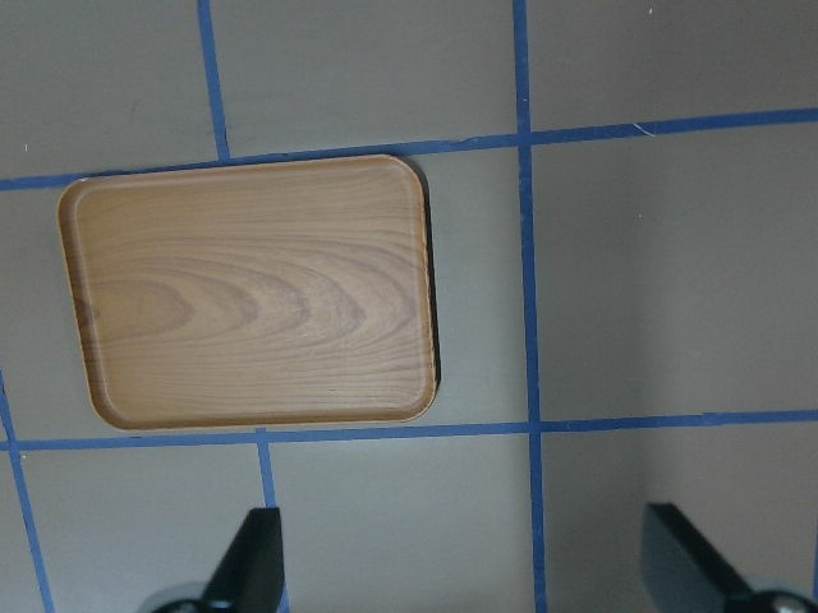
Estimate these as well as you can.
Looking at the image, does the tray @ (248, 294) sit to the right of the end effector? no
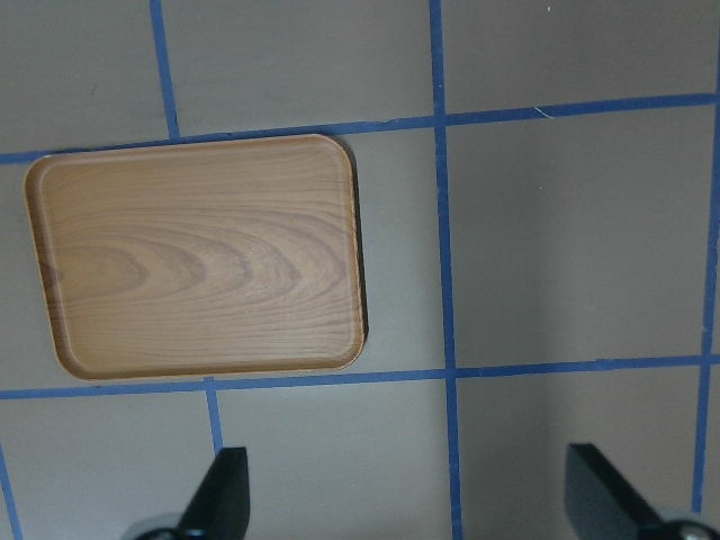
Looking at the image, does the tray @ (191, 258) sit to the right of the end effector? no
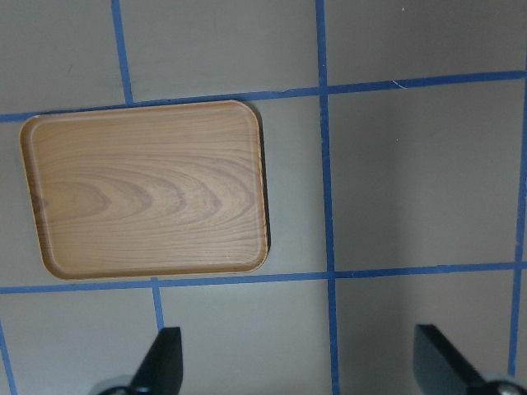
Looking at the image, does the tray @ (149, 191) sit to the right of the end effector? no
